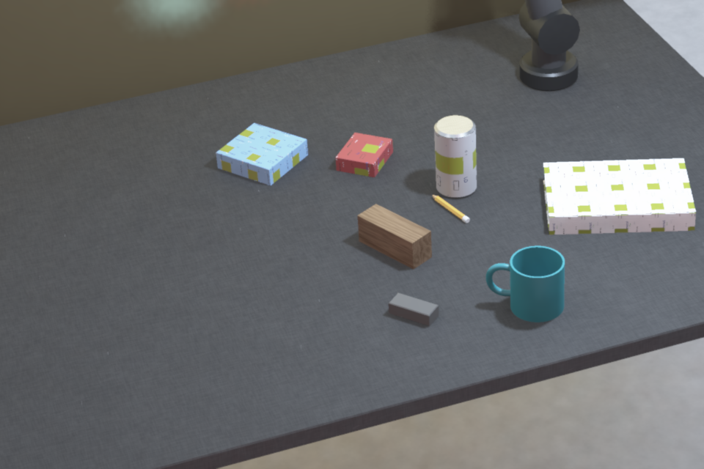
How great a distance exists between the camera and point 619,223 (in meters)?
2.77

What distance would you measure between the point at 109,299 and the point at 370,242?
1.357 feet

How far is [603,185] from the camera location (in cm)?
282.4

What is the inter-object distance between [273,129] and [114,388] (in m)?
0.67

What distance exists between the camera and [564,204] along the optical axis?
2788 millimetres

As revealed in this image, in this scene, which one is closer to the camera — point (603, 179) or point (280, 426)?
point (280, 426)

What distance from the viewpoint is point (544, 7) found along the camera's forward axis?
3.06 metres

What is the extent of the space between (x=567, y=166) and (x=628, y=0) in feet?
7.61

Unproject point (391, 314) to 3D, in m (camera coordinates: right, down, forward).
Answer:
(0.059, 0.118, 2.636)

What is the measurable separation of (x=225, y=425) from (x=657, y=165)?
2.850ft

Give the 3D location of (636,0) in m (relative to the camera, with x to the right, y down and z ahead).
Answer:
(0.813, -0.670, 5.081)

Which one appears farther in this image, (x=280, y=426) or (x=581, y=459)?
(x=581, y=459)

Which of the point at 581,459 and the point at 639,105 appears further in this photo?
the point at 581,459

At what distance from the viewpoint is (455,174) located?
9.348ft

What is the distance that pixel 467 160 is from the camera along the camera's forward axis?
9.318 ft

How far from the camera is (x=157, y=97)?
126.14 inches

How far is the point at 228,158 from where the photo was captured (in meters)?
2.97
